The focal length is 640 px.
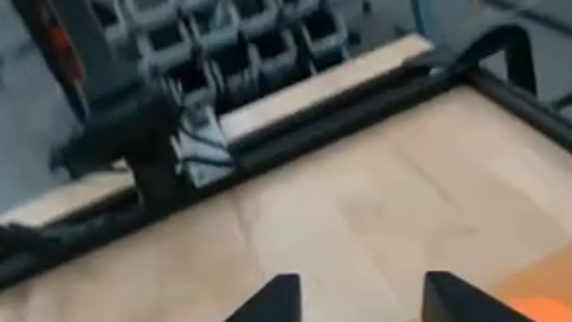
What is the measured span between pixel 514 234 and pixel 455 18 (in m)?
2.58

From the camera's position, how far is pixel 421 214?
568 mm

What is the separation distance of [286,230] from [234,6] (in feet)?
5.90

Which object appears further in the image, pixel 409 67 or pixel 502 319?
pixel 409 67

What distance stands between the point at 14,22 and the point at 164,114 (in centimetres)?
212.7

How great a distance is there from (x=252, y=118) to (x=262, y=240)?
255 millimetres

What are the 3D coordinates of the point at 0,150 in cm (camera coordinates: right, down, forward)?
(-141.2, -5.2, 317.3)

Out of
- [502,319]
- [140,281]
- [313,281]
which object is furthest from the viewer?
[140,281]

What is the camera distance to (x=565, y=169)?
553 millimetres

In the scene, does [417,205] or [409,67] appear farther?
[409,67]

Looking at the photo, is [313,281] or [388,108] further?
[388,108]

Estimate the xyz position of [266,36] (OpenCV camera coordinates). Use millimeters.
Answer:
(-71, -450, 2329)

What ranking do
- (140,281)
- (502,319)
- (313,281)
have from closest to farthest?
(502,319) < (313,281) < (140,281)

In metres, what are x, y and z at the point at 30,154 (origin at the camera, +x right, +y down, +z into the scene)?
(-1.209, -0.031, 3.030)

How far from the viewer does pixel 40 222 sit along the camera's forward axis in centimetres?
76.2

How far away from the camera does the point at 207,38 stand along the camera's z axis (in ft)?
7.30

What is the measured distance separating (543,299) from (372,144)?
1.184 ft

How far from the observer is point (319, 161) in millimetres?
698

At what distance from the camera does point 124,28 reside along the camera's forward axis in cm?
221.6

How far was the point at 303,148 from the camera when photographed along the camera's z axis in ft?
2.35

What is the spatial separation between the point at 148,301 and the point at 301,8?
1.83m

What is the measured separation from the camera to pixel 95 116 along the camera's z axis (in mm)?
629

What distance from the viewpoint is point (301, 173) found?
691 mm
